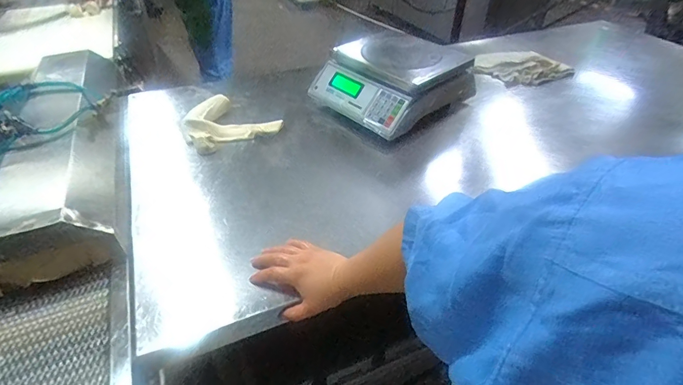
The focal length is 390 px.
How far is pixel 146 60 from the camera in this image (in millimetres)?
1912

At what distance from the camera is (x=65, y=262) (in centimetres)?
57.9

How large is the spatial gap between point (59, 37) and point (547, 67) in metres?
1.65

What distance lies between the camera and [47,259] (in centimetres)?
56.6

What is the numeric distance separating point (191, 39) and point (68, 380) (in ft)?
6.49

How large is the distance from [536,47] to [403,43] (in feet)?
1.46

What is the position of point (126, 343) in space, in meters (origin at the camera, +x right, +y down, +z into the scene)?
(-0.277, 0.195, 0.508)

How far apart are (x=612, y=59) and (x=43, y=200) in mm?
1456

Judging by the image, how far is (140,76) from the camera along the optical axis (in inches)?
74.38

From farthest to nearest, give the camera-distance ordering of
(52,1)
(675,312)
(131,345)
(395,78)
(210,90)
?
(52,1) → (210,90) → (395,78) → (131,345) → (675,312)

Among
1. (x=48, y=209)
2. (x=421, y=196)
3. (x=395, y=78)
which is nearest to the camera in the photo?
(x=48, y=209)

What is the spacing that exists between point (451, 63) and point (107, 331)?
82.5 centimetres

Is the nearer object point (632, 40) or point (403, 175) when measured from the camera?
point (403, 175)

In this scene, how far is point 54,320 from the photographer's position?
55.0cm

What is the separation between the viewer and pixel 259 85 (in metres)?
1.09

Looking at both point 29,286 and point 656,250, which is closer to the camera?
point 656,250

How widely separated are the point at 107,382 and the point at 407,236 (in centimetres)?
40.4

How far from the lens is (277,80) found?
111.2 centimetres

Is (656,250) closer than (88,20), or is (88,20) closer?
(656,250)

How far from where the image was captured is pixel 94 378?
48.2cm

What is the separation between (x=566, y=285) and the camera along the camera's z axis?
17.9 cm

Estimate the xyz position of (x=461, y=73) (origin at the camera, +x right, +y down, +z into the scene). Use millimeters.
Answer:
(283, -279, 928)

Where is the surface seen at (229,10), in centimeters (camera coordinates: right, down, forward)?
(-58.4, -94.3, 204.2)
